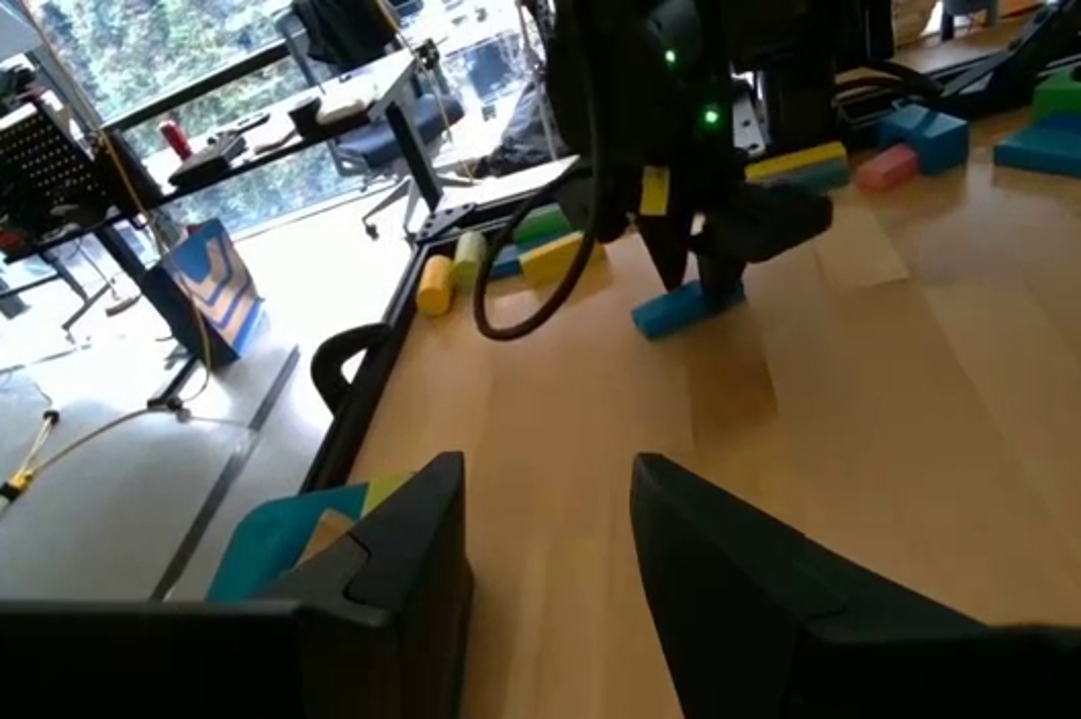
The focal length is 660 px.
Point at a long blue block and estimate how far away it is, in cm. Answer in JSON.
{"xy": [930, 131], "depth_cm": 47.6}
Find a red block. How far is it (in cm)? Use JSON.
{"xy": [889, 170], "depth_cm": 48.6}
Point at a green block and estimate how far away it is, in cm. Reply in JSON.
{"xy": [1063, 94], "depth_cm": 45.2}
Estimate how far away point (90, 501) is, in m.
2.396
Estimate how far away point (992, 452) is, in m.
0.306
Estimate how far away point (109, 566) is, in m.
2.039
